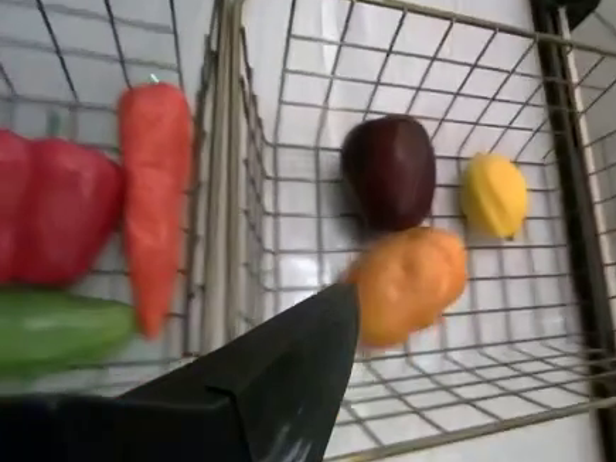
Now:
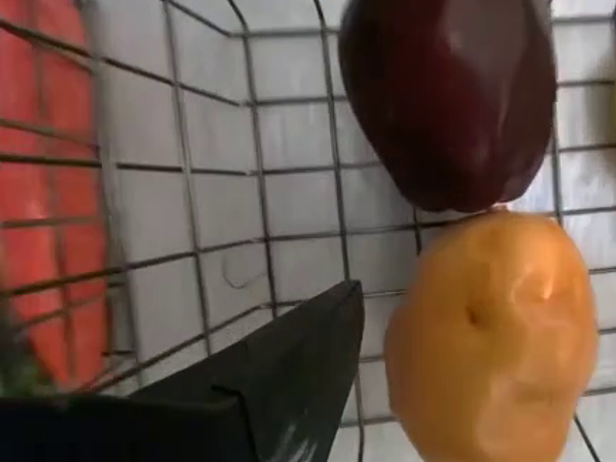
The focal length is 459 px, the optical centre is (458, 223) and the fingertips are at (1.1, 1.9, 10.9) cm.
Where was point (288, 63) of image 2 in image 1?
[295, 161]
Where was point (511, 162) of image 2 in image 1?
[418, 210]
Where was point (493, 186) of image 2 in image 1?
[408, 220]
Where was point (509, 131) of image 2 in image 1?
[418, 195]
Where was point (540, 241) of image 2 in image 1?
[439, 235]
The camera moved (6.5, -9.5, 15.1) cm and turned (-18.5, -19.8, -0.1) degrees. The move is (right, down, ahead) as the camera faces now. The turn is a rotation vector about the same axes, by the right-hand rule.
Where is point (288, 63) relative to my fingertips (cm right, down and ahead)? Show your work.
In image 1: (295, 161)
Lens distortion: small
Corrected for the turn = (295, 161) rotated by (18.5, 19.8, 0.1) degrees = (454, 5)
Disparity in x = 454 − 288 = 166 px
Pixels from centre = 454 − 458 = -4 px
Depth = (focal length × move right − pixels from centre × move ahead) ÷ disparity = (459 × 6.5 − (-4) × 15.1) ÷ 166 = (2983.5 − (-60.4)) ÷ 166 = 3043.9 ÷ 166 = 18.3 cm
Right of the camera = (x − centre x) × depth ÷ focal length = (288 − 458) × 18.3 ÷ 459 = -6.8 cm
Down from the camera = (y − centre y) × depth ÷ focal length = (63 − 223) × 18.3 ÷ 459 = -6.4 cm
From the fingertips = (right, down, depth) − fingertips = (-6.8, -6.4, 18.3) − (1.1, 1.9, 10.9) = (-7.9, -8.3, 7.4) cm
Would closing now pinch that exact spot? no
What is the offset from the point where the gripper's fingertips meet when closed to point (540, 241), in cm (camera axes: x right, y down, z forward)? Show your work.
In image 1: (439, 235)
Lens distortion: small
Corrected for the turn = (439, 235) rotated by (18.5, 19.8, 0.1) degrees = (607, 78)
Disparity in y = 78 − 241 = -163 px
Pixels from centre = 78 − 223 = -145 px
Depth = (focal length × move down − pixels from centre × move ahead) ÷ disparity = (459 × (-9.5) − (-145) × 15.1) ÷ (-163) = (-4360.5 − (-2189.5)) ÷ (-163) = -2171 ÷ (-163) = 13.3 cm
Right of the camera = (x − centre x) × depth ÷ focal length = (540 − 458) × 13.3 ÷ 459 = 2.4 cm
Down from the camera = (y − centre y) × depth ÷ focal length = (241 − 223) × 13.3 ÷ 459 = 0.5 cm
From the fingertips = (right, down, depth) − fingertips = (2.4, 0.5, 13.3) − (1.1, 1.9, 10.9) = (1.3, -1.4, 2.4) cm
Would closing now pinch that exact spot? no
